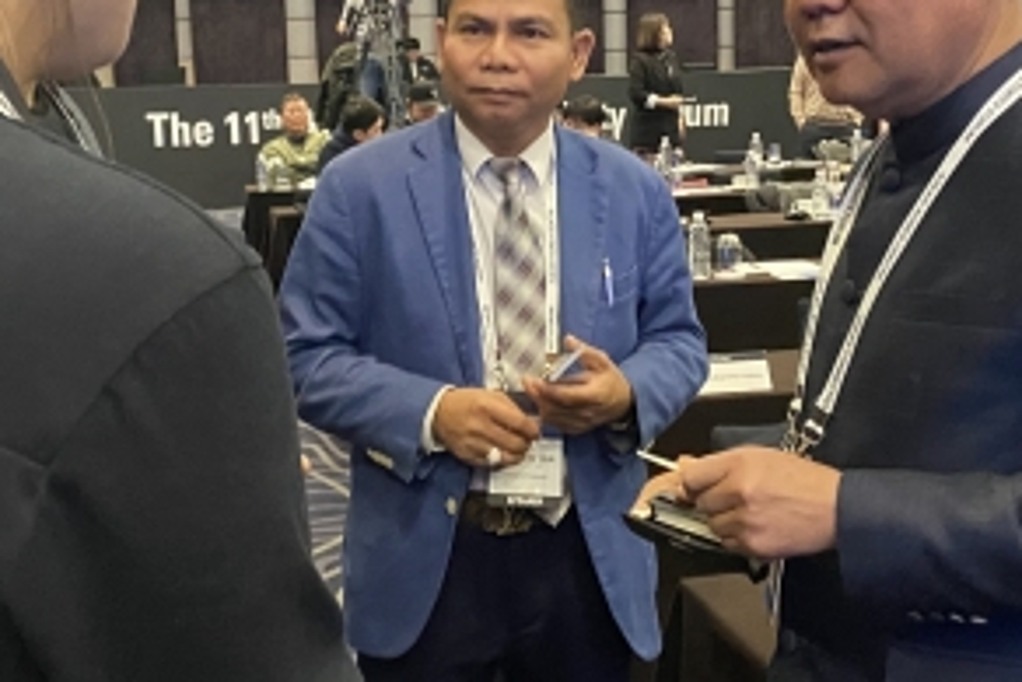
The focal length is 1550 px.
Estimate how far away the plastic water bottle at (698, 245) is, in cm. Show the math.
Opposite edges: (699, 211), (699, 278)
True span ~ 21.5 cm
Span in the image = 278 - 211 = 67 px
Distance from the camera = focal length * true span / span in the image = 1550 * 21.5 / 67 = 497.4 cm
